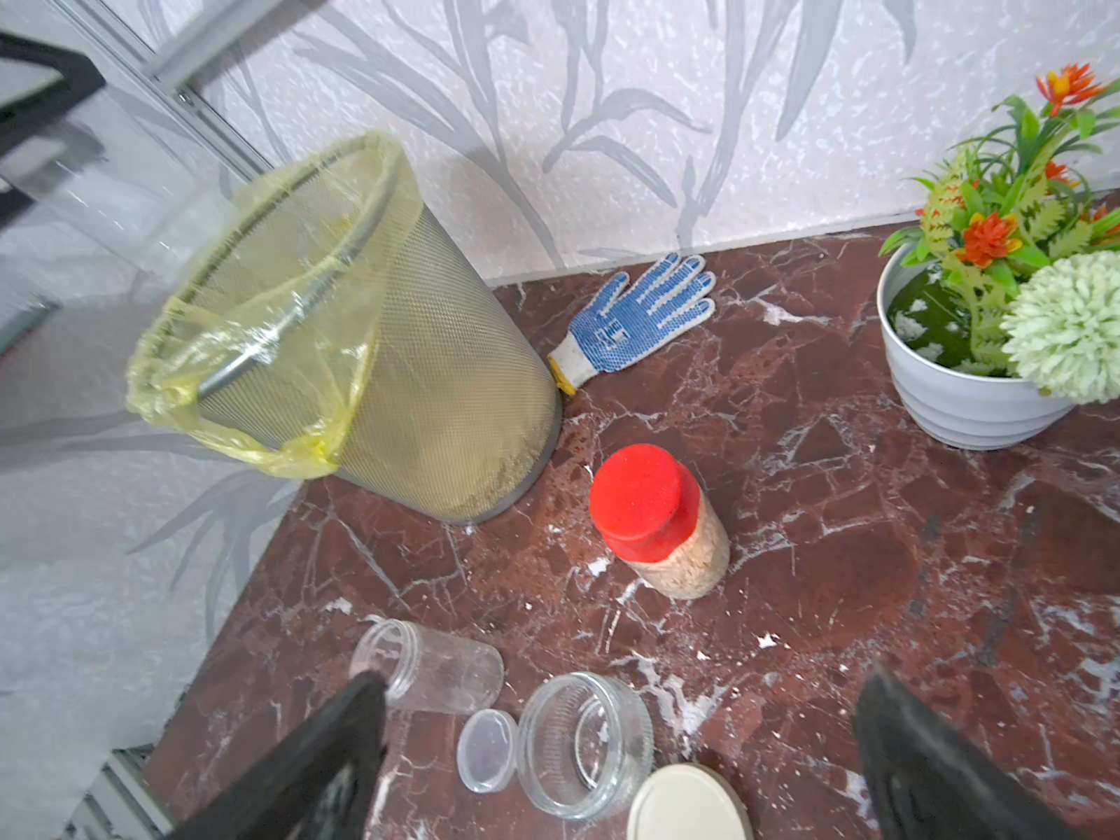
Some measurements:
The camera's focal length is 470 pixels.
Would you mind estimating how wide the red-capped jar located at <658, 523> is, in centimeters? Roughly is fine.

About 7 centimeters.

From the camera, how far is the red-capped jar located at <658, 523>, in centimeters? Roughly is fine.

Looks like 29 centimeters.

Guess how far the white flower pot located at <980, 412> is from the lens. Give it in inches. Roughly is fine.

I'd estimate 11 inches.

